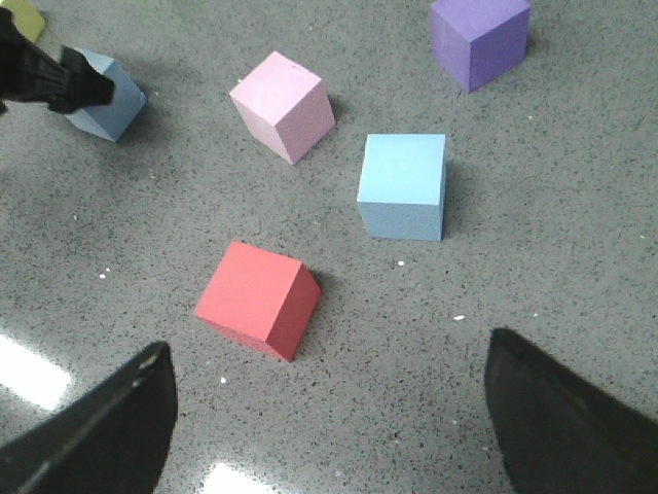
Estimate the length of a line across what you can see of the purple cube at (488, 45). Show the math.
Real span ≈ 8.0 cm
Endpoints: (433, 45), (525, 45)
Span in pixels = 525 - 433 = 92 px
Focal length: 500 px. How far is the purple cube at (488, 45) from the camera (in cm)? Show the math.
Distance = focal length · real span / span in pixels = 500 · 8.0 / 92 = 43.5 cm
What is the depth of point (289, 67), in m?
0.446
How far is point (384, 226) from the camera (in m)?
0.399
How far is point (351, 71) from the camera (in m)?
0.510
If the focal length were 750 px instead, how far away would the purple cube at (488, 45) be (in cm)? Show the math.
Distance = focal length · real span / span in pixels = 750 · 8.0 / 92 = 65.2 cm
